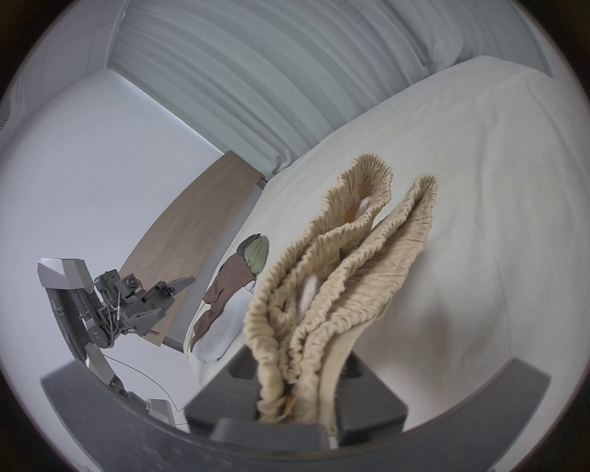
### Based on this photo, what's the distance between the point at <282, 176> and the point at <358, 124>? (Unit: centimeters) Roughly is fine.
roughly 64 cm

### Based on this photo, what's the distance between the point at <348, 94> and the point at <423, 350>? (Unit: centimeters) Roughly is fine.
roughly 123 cm

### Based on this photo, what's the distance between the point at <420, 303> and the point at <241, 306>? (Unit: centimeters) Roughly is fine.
roughly 42 cm

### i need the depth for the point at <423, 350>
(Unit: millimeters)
119 mm, roughly.

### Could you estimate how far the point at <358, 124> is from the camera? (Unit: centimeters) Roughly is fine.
Somewhere near 72 cm.

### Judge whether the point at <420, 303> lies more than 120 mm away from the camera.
Yes

